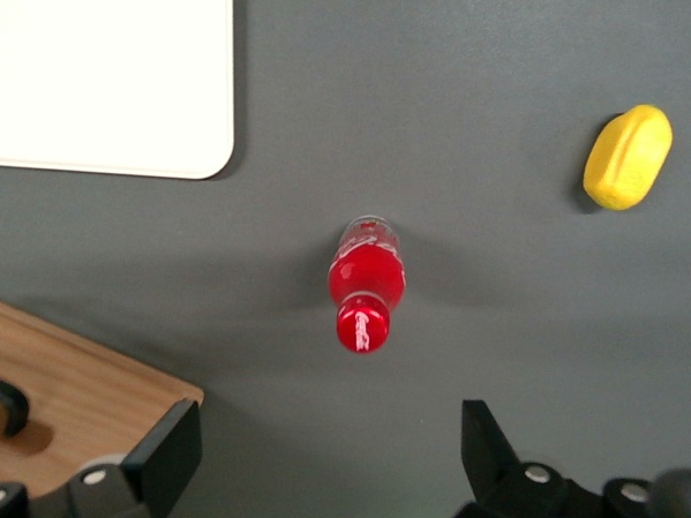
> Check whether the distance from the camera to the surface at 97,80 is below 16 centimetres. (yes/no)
no
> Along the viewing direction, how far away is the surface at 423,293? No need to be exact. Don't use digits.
forty-one centimetres
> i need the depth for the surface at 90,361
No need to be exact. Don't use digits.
forty-two centimetres
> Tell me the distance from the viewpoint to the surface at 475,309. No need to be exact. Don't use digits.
forty-one centimetres
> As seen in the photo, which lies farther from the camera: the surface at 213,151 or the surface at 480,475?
the surface at 213,151
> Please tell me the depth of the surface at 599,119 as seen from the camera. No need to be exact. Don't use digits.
thirty-six centimetres
